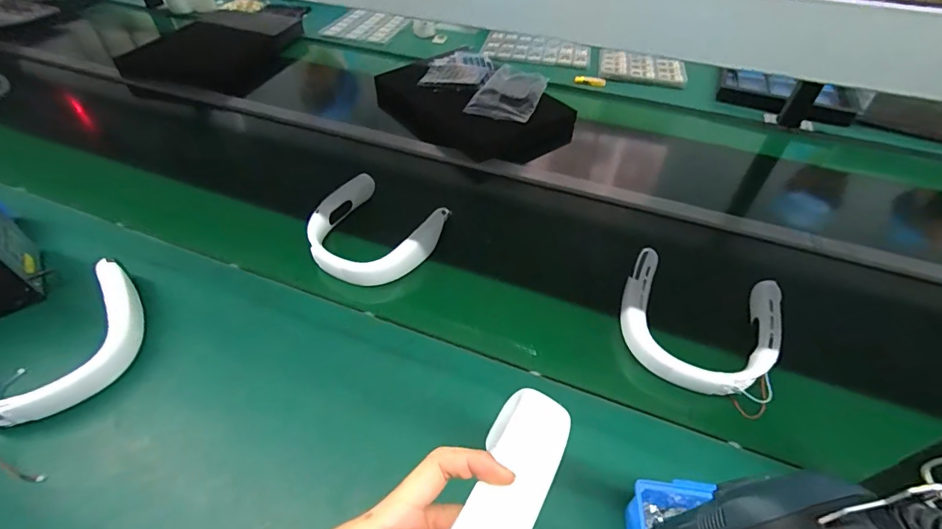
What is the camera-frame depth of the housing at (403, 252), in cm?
69.1
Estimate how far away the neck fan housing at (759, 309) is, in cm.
58.3
